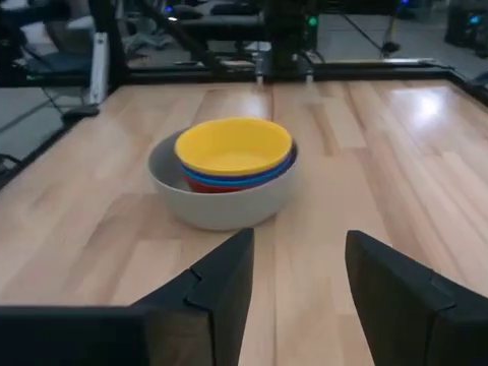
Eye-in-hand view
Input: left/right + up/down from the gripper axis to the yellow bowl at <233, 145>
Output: 6.1 centimeters to the left; 3.7 centimeters down
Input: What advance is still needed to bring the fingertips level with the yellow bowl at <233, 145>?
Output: 28.0 centimeters
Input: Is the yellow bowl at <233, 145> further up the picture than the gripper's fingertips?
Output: yes
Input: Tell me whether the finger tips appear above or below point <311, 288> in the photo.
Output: above
